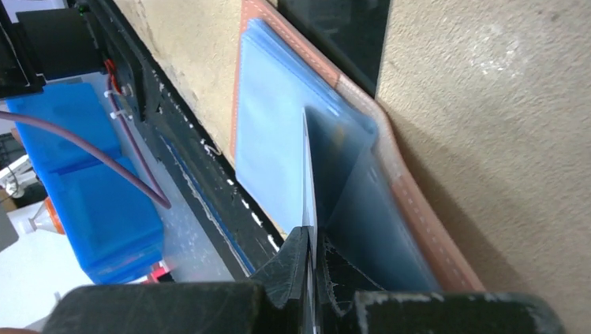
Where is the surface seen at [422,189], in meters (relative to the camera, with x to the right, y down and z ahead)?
(0.041, 0.007, 0.109)

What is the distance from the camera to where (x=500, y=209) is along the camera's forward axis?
3.50 inches

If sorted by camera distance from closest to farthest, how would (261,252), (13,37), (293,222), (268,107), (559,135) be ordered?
(559,135)
(268,107)
(293,222)
(261,252)
(13,37)

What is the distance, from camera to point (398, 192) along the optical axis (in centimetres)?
10.5

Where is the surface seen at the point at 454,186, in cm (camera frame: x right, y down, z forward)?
(4.7, 0.6, 9.8)

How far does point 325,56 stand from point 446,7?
0.048 m

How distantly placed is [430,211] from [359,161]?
29 mm

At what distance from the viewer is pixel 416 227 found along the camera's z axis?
0.102 m

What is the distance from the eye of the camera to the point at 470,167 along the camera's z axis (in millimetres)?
92

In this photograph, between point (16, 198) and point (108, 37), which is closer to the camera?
point (108, 37)

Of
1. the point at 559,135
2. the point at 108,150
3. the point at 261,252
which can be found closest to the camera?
the point at 559,135

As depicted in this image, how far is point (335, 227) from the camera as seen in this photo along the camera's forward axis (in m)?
0.137

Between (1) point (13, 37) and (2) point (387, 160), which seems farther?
(1) point (13, 37)

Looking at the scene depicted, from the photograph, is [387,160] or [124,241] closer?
[387,160]

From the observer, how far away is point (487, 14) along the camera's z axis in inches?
2.97

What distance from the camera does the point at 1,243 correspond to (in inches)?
44.02

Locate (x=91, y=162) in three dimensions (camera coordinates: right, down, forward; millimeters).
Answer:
(-302, -6, 525)

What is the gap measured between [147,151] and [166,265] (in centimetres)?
32.9

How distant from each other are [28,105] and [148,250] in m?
0.276

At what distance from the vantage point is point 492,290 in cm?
10.0

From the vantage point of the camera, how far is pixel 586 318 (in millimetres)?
80

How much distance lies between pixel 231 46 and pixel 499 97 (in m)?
0.135
